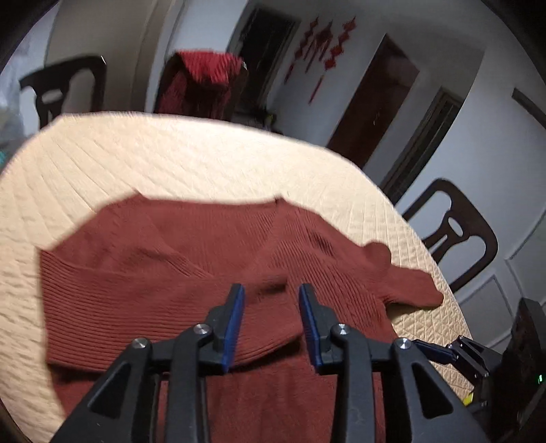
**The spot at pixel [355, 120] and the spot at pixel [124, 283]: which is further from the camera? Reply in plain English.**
It's the spot at pixel [355, 120].

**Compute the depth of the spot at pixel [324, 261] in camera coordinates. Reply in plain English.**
Close to 0.2 m.

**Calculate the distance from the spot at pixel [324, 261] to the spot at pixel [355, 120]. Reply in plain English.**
The distance is about 2.7 m.

